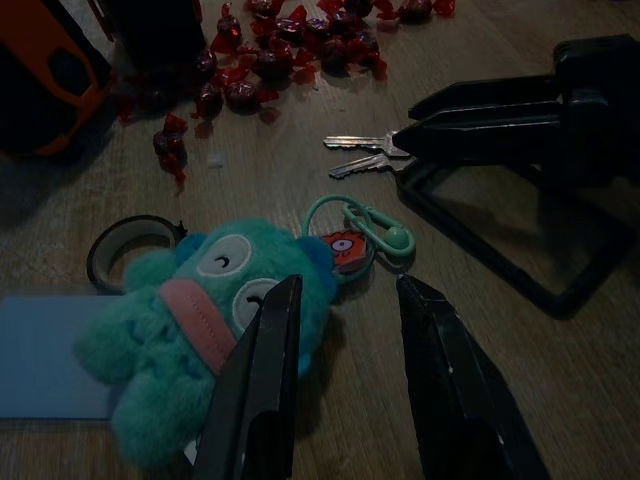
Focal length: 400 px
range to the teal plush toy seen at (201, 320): 14.4 centimeters.
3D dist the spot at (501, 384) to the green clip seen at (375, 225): 14.2 centimeters.
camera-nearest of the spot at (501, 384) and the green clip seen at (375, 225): The spot at (501, 384).
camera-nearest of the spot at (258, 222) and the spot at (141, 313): The spot at (141, 313).
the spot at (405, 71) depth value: 27.9 centimeters.
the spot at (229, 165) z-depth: 24.1 centimeters.
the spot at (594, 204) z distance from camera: 21.0 centimeters.
